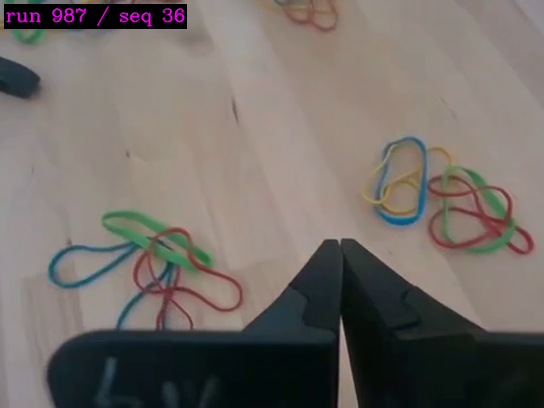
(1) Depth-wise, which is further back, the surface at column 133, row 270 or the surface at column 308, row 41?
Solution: The surface at column 308, row 41
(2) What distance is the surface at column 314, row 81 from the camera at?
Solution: ~0.309 m
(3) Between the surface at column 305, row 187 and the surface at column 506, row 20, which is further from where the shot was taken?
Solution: The surface at column 506, row 20
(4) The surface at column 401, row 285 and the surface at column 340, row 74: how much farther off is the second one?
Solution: ~0.237 m
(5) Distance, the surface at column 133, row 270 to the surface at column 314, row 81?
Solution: ~0.204 m
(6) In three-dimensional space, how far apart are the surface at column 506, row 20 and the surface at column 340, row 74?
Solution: ~0.177 m
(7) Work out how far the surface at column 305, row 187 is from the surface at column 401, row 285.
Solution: ~0.196 m
